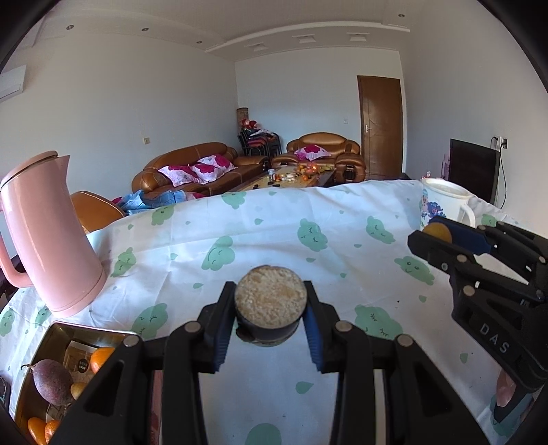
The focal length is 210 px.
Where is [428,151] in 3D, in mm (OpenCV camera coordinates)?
(2471, -1272, 2325)

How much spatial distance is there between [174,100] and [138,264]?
328.3 cm

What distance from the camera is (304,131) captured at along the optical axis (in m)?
3.818

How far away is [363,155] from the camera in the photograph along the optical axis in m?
3.618

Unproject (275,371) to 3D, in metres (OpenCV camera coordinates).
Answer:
(0.006, 0.112, 0.144)

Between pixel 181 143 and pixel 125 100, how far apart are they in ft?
3.875

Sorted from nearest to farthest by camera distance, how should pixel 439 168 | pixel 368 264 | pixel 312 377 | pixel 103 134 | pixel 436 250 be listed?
pixel 436 250, pixel 312 377, pixel 368 264, pixel 103 134, pixel 439 168

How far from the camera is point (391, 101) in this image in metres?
2.919

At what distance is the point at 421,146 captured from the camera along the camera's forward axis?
257.5cm

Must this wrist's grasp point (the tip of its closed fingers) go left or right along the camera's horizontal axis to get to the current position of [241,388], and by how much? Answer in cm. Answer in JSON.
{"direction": "left", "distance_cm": 2.1}

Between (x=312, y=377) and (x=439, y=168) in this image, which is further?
(x=439, y=168)

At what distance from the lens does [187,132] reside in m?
2.891

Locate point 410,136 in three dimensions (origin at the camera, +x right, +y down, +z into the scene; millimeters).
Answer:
(2669, -1839, 2953)

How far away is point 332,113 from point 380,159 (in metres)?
1.296

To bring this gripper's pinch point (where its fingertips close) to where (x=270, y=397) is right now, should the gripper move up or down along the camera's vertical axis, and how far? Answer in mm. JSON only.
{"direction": "down", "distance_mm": 89}

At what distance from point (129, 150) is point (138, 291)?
104.32 inches

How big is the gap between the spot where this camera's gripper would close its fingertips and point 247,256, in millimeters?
164

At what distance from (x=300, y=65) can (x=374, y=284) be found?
15.057ft

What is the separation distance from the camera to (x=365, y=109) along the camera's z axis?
10.474 ft

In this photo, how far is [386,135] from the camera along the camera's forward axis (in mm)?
3283

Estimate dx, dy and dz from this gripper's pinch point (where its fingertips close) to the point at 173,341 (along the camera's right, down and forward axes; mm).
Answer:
(-35, 5, -65)

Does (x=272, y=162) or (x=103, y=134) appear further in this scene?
(x=272, y=162)

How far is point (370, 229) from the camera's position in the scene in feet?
1.090

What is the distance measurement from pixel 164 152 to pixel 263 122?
7.665 ft

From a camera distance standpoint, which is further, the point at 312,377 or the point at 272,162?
the point at 272,162

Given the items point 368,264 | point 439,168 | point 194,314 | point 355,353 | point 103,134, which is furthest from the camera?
point 439,168

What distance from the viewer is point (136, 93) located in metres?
1.878
